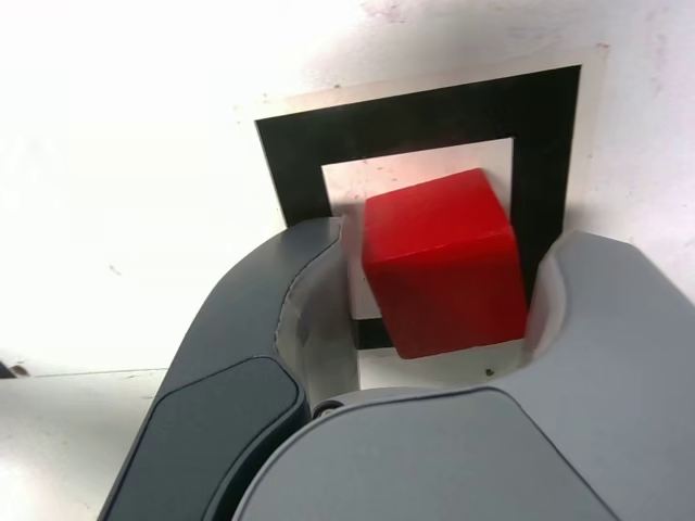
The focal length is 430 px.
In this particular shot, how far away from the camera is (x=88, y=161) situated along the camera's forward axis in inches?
5.75

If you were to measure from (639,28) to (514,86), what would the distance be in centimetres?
3.3

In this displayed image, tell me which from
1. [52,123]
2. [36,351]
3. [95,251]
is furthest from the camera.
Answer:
[36,351]

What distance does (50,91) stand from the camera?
5.24 inches

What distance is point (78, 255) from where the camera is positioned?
0.559 feet

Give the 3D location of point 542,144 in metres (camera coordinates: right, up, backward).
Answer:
(0.062, 0.036, -0.131)

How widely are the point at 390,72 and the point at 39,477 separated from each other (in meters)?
0.335

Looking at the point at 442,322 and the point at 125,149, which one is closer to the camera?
the point at 442,322

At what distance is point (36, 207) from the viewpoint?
15.9 centimetres

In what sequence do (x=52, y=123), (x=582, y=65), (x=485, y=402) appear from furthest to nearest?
1. (x=52, y=123)
2. (x=582, y=65)
3. (x=485, y=402)

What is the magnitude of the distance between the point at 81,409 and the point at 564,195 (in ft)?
0.850

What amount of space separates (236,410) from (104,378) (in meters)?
0.184

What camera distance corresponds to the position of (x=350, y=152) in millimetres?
137

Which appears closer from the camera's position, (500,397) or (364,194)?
(500,397)

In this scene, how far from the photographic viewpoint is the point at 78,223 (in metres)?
0.161

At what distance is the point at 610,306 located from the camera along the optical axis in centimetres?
7.5

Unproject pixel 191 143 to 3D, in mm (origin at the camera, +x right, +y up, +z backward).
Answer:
(-50, 39, -140)

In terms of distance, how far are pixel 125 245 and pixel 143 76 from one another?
0.067 metres

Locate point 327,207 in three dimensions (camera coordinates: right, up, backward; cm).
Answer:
(-0.6, 1.9, -14.9)

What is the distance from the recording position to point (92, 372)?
0.214 meters

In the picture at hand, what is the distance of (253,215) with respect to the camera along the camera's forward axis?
0.153 m
